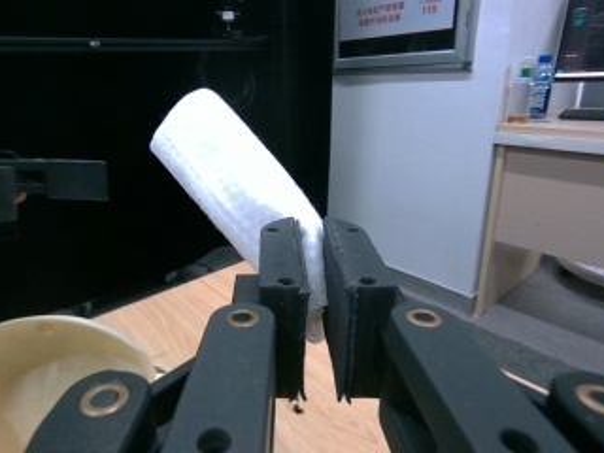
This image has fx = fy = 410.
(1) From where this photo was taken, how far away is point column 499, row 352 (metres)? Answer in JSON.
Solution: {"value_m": 1.42}
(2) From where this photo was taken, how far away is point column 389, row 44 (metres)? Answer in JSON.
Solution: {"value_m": 1.62}
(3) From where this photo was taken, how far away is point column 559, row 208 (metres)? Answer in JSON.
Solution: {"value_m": 1.34}
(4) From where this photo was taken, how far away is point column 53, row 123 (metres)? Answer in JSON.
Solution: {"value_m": 1.21}
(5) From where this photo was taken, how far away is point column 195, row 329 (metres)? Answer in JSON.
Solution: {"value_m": 0.56}
